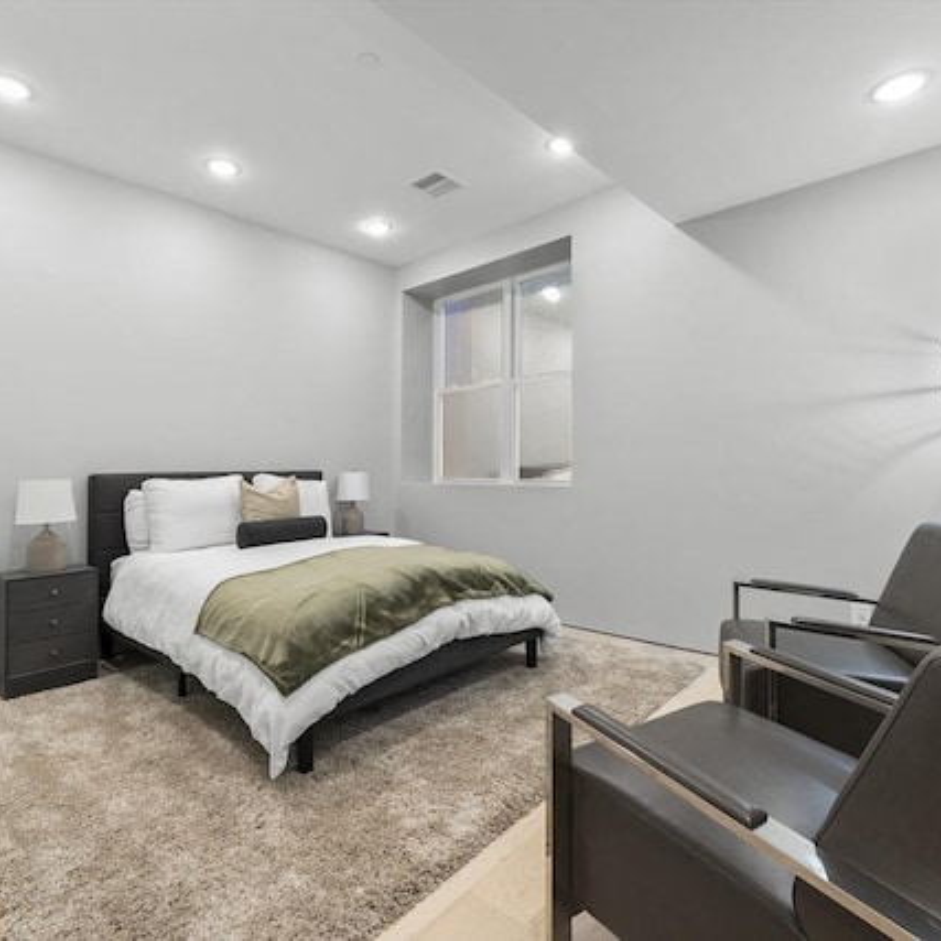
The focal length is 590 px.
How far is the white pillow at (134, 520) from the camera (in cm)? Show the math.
Edge pixels: (131, 489), (140, 551)
Actual size ≈ 37.5 cm
Size in the image = √((140 − 131)² + (551 − 489)²) = 63 px
Distance from the camera = focal length × actual size ÷ size in the image = 590 × 37.5 ÷ 63 = 351.2 cm
